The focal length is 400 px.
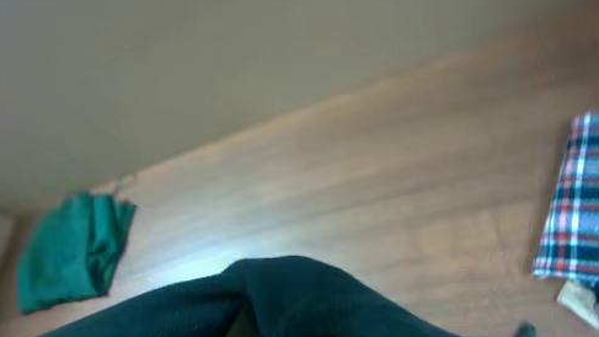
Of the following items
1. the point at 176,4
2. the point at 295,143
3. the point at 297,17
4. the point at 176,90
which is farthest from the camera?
the point at 295,143

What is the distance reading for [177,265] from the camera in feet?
2.38

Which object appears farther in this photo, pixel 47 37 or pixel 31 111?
pixel 31 111

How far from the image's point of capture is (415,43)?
0.65 metres

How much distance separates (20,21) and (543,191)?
736 mm

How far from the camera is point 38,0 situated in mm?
505

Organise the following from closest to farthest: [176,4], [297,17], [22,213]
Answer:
[176,4], [297,17], [22,213]

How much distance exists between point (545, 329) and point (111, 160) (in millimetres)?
808

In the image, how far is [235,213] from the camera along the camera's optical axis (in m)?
0.72

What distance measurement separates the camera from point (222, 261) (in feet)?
2.25

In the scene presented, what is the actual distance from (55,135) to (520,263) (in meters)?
0.81

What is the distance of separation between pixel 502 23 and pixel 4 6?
72.5cm

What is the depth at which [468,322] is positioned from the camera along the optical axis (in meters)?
0.49

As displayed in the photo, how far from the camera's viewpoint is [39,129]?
0.73 m

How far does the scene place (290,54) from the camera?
63.9 centimetres

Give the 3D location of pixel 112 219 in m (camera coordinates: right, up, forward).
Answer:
(-0.388, -0.106, 0.816)

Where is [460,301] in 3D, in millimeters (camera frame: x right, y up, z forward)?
(199, -165, 503)

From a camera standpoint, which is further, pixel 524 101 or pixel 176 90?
pixel 176 90

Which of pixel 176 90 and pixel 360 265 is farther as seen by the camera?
pixel 176 90

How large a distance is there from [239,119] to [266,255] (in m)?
0.27

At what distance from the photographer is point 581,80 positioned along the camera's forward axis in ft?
1.84

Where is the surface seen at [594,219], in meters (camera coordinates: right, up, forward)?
(0.330, -0.057, 0.454)

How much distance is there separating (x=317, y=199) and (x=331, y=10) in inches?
11.57
